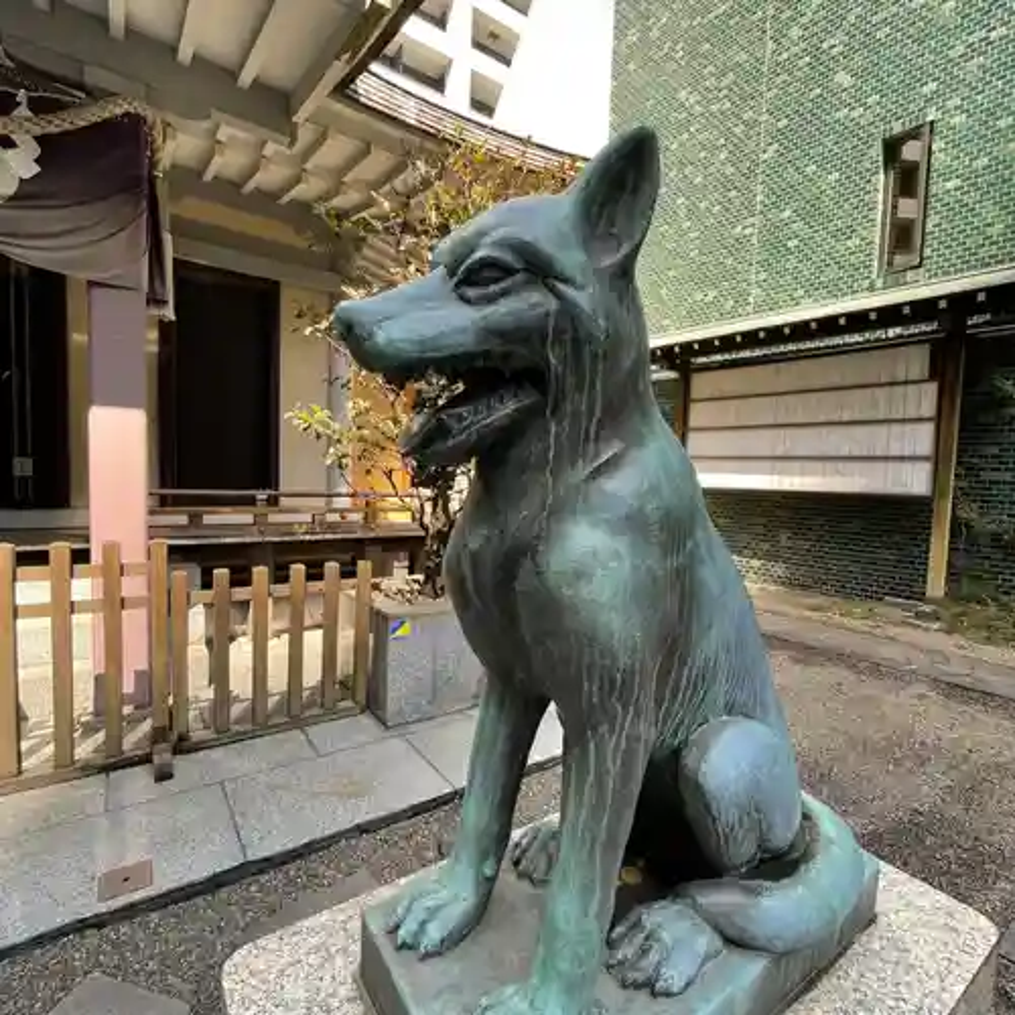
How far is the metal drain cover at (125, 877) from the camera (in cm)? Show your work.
Edge pixels: (97, 889), (153, 870)
Physical size ~ 23.5 cm
Size in the image = sqrt((153 - 97)**2 + (889 - 870)**2) = 59 px
Focal length ~ 660 px
Distance = focal length * physical size / size in the image = 660 * 23.5 / 59 = 262.9 cm
